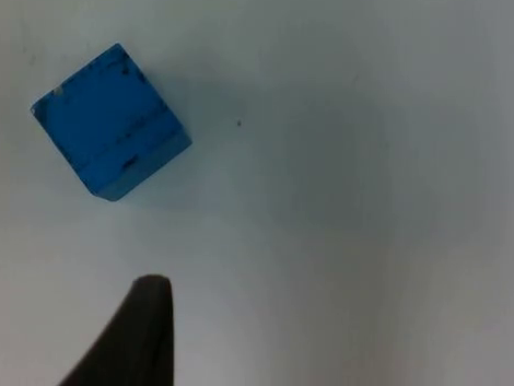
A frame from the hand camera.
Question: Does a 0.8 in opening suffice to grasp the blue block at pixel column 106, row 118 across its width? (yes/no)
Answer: no

